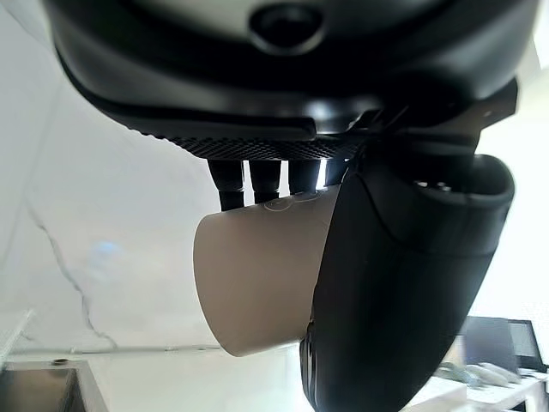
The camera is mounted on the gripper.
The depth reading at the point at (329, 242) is 7.7cm.
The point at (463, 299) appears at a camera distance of 6.1cm.
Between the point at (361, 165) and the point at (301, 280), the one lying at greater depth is the point at (301, 280).
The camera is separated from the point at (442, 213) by 5.1cm.
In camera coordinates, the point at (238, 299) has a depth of 10.4cm.
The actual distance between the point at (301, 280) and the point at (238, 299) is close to 2.7cm.
